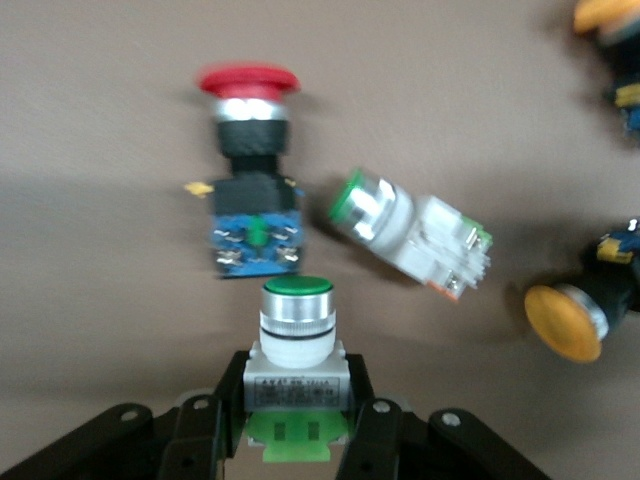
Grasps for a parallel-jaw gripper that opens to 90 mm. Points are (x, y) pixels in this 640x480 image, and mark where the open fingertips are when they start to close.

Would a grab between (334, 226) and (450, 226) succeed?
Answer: No

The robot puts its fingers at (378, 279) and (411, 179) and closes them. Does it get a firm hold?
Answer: Yes

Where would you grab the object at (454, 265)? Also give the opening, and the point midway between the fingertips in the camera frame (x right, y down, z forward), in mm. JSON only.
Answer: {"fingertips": [[362, 277], [425, 175]], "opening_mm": 53, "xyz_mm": [31, -8, 170]}

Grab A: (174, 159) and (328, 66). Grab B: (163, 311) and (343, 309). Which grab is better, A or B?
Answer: A

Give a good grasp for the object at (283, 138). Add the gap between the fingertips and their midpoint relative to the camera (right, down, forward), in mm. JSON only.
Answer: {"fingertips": [[202, 136], [304, 150]], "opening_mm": 42, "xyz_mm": [-28, -42, 160]}

